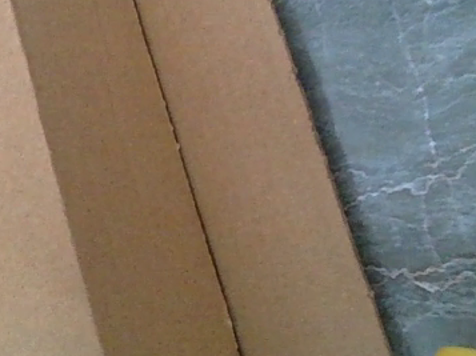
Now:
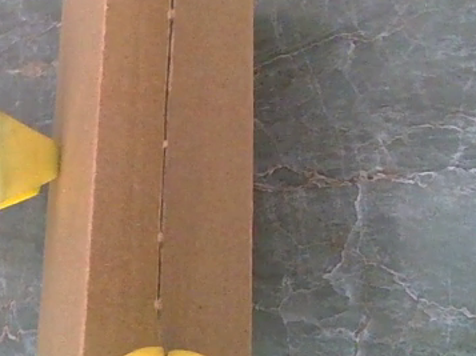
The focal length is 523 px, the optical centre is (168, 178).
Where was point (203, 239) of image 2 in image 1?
moved
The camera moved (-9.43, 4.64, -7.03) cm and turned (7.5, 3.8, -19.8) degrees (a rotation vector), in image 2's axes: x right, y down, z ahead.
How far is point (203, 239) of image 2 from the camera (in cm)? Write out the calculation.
Match in image 1: it moved, so can't triangulate
Depth ~ 11.9 cm
